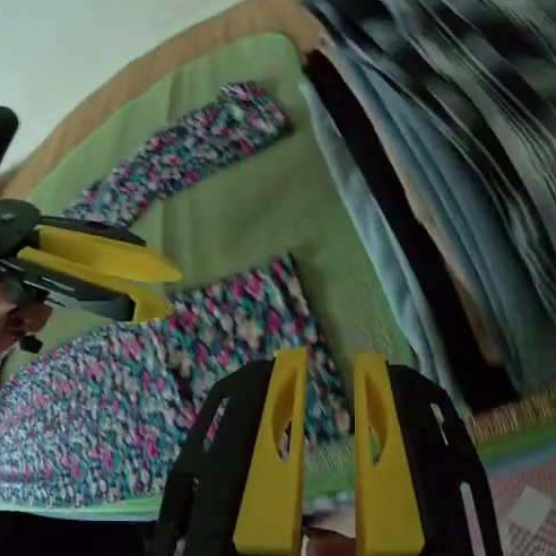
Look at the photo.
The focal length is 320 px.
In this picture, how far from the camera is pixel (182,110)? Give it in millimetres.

357 mm.

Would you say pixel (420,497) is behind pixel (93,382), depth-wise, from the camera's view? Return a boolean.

False

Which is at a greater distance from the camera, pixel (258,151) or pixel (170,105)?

Pixel (170,105).

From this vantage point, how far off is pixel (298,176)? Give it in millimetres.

250 mm.

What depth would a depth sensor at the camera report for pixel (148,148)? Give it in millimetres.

342 mm.

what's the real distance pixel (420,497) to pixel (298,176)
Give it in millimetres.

235 mm.

